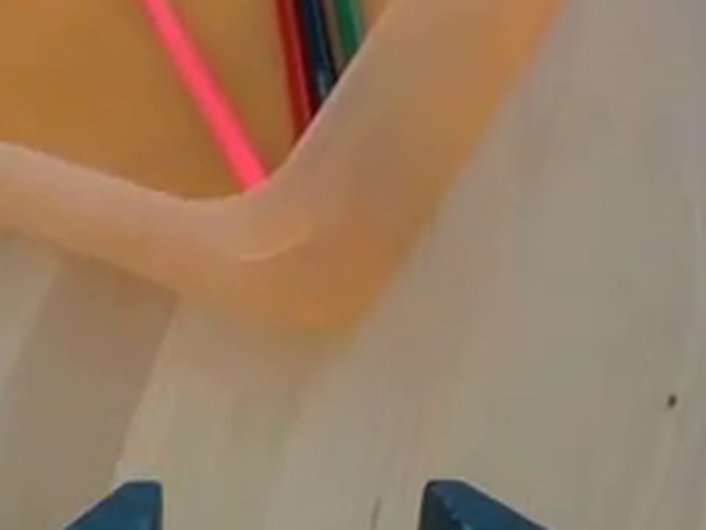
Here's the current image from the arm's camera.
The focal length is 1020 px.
Input: Work out how far point (x=86, y=428) is from the camera's viewpoint. Answer in a sentence.
Output: The range from the camera to point (x=86, y=428) is 27.1 centimetres.
Input: Is point (x=343, y=299) at less than 38 centimetres from the camera?
Output: Yes.
Input: Report the point-to-point distance between point (x=343, y=299) and point (x=343, y=412). Answer in a sentence.
Output: The vector from point (x=343, y=299) to point (x=343, y=412) has a length of 2.8 centimetres.
Input: how far away is point (x=240, y=127) from the camera in this shot
Answer in a sentence.
Output: The z-distance from the camera to point (x=240, y=127) is 32.0 centimetres.
Input: Which has the lower depth value, point (x=343, y=412) or point (x=139, y=86)? Answer in a sentence.
Output: Of the two, point (x=343, y=412) and point (x=139, y=86), the one nearest the camera is point (x=343, y=412).
